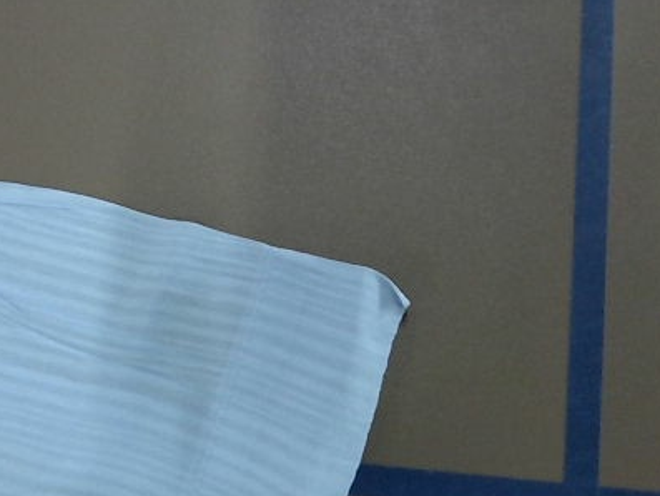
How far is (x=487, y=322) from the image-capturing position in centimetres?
23.4

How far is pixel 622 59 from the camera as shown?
0.25 m

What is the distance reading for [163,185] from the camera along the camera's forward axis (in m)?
0.24

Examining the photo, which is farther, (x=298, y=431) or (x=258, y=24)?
(x=258, y=24)

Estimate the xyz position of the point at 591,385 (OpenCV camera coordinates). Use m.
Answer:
(0.077, 0.040, 0.231)

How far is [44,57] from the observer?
0.25 m

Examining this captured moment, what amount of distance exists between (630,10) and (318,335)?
0.14m

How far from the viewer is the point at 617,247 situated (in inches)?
9.33

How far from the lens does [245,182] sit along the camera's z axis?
0.793ft

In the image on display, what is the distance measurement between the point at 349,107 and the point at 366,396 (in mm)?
90

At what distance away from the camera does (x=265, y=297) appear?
0.773 feet

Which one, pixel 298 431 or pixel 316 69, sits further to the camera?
pixel 316 69

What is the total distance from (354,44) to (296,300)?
0.08 m

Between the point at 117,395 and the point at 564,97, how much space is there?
166 mm

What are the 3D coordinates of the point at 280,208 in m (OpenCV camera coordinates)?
(-0.016, -0.012, 0.240)

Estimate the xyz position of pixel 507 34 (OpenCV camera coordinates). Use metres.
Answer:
(0.056, -0.068, 0.248)

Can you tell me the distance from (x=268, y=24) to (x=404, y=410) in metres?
0.13

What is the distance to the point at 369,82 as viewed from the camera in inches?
9.69

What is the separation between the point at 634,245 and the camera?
23.7 centimetres

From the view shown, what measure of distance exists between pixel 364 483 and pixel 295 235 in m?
0.08
